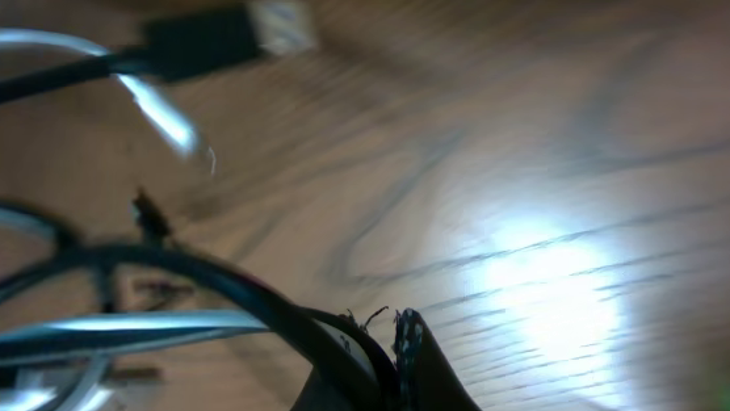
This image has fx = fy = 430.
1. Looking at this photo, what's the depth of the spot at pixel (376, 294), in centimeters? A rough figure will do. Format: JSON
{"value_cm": 24}
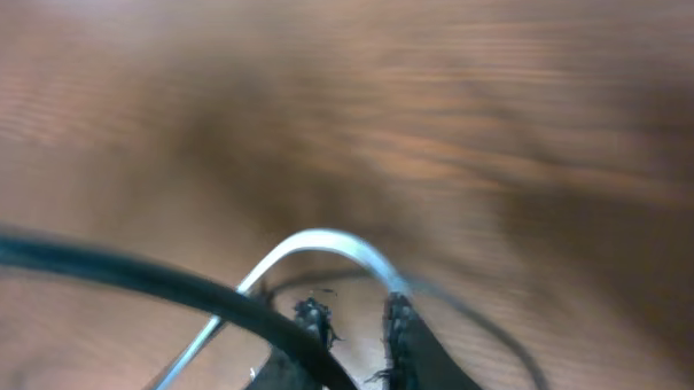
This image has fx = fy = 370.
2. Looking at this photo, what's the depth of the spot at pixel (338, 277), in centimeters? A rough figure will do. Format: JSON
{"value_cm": 25}
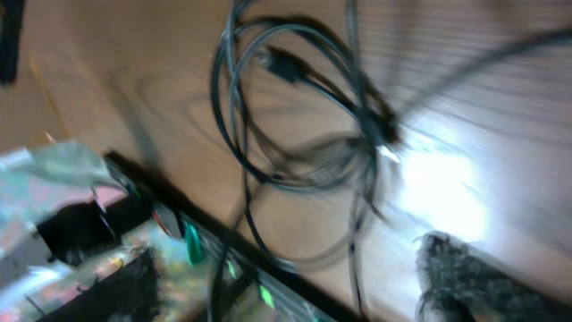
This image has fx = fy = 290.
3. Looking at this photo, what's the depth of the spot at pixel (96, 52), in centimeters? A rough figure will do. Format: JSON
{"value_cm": 46}
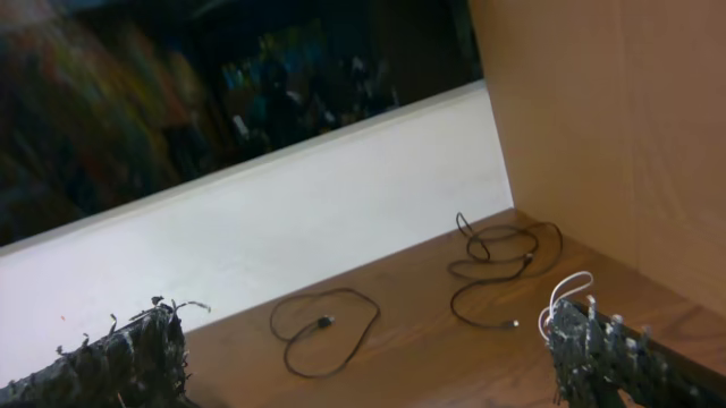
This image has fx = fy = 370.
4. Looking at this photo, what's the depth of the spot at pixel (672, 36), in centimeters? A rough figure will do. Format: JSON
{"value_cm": 49}
